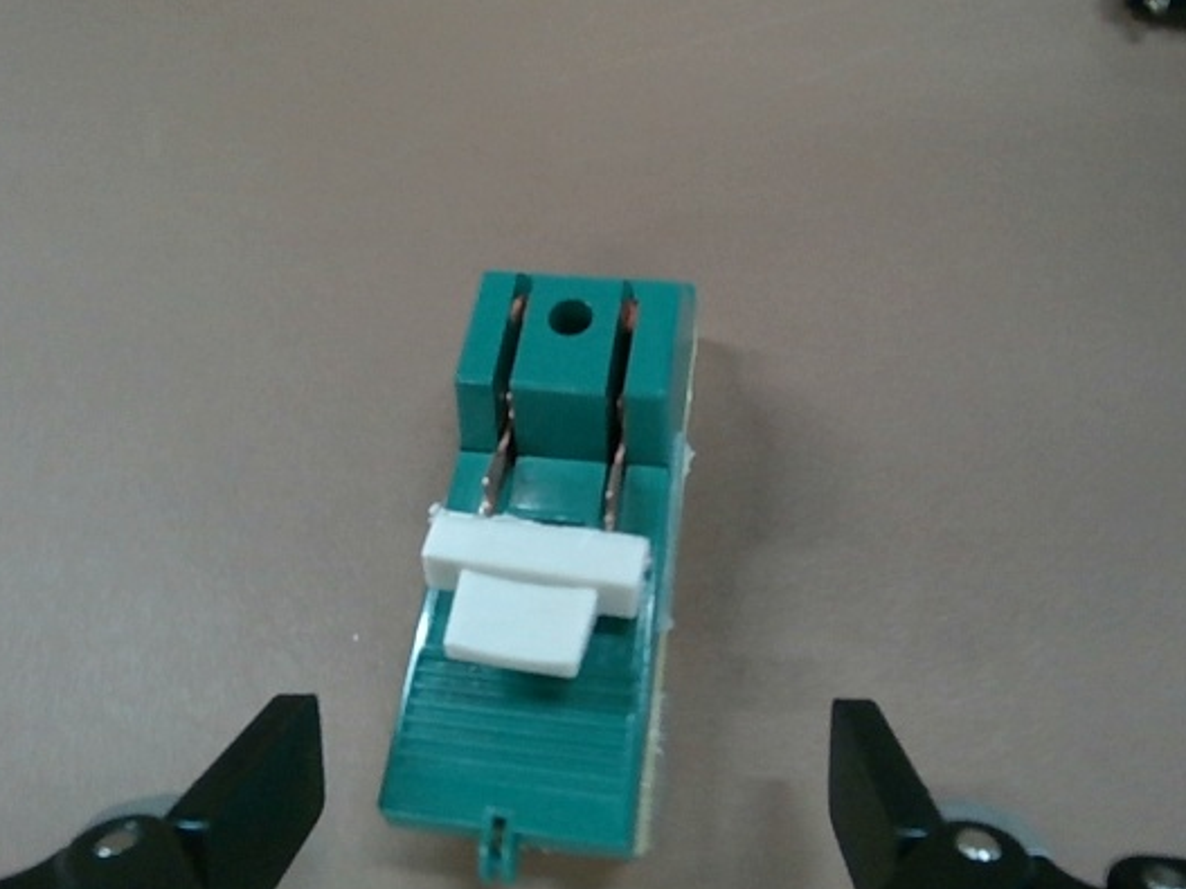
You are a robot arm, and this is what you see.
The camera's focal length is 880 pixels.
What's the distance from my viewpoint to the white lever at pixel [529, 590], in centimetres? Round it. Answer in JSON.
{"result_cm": 15}
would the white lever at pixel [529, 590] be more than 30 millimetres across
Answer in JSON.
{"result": false}
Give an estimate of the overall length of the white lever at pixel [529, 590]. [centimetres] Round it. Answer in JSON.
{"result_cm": 2}
